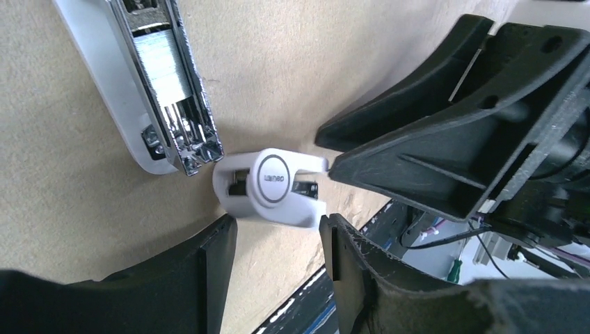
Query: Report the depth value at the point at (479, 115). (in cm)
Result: The camera is 13.8 centimeters from the point at (479, 115).
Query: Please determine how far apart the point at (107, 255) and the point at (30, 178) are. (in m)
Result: 0.042 meters
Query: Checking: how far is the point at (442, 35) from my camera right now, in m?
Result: It's roughly 0.275 meters from the lens.
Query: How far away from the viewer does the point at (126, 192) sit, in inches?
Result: I'd say 4.5 inches.
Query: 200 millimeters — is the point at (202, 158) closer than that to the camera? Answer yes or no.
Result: Yes.
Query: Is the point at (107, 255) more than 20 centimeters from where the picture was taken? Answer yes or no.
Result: No.
